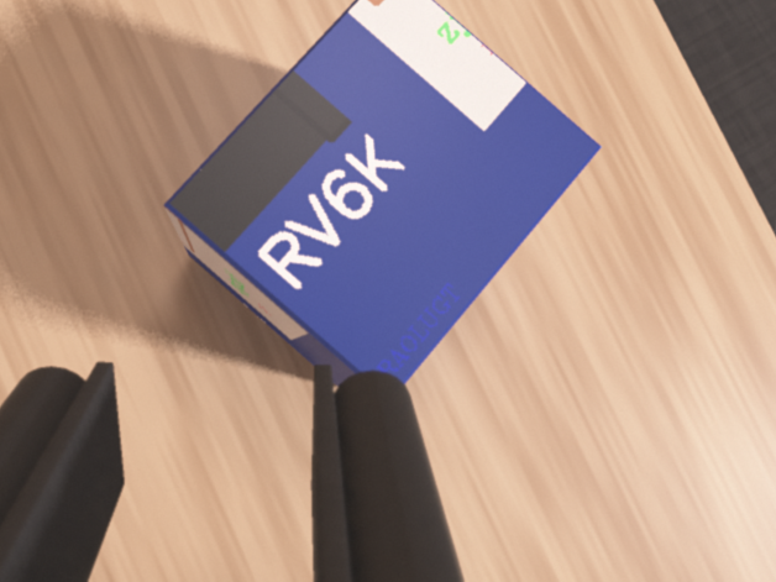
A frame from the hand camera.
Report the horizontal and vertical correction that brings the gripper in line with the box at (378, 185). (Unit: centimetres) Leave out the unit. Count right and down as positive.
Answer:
[+2.5, -2.0]
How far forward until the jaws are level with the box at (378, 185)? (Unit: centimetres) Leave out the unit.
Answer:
4.5
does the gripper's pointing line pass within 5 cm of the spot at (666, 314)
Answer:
Nope.
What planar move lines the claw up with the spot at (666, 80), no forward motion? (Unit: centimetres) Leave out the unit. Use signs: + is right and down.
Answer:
[+11.6, -3.1]
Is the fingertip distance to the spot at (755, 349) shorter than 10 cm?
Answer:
Nope.
